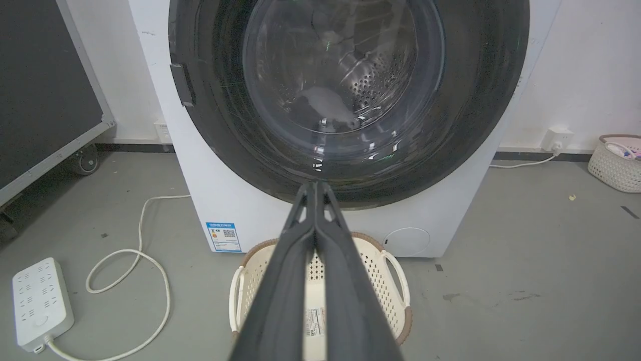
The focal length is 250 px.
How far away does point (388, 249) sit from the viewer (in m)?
0.63

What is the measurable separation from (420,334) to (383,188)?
34.6 cm

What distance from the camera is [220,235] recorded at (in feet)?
1.99

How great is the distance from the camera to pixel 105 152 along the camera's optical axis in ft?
3.74

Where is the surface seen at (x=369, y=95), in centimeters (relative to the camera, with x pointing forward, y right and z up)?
(44.0, 9.1, 14.4)

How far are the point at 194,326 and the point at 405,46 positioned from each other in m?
0.69

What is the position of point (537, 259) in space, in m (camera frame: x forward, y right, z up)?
(0.672, 0.624, -0.241)

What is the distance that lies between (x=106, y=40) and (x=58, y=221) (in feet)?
2.19

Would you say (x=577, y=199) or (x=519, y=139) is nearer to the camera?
(x=577, y=199)

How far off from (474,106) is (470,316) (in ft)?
1.59

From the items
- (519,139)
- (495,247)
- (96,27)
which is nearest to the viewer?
(495,247)

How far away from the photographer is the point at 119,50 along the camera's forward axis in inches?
34.82

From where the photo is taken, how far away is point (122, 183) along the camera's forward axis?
944 mm

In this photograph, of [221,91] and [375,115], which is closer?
[221,91]

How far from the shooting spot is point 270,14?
354mm

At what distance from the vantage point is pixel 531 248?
702 millimetres

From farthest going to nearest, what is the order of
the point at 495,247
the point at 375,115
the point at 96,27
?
the point at 96,27 > the point at 495,247 > the point at 375,115

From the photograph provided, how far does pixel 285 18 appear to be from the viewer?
36.2cm

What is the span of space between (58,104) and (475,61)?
1221 millimetres

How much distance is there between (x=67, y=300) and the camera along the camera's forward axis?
21.80 inches

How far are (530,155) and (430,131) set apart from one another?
101.5cm

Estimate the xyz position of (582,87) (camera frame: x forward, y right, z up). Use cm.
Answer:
(90.3, 104.0, 34.5)

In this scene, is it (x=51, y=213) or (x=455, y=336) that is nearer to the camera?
(x=455, y=336)
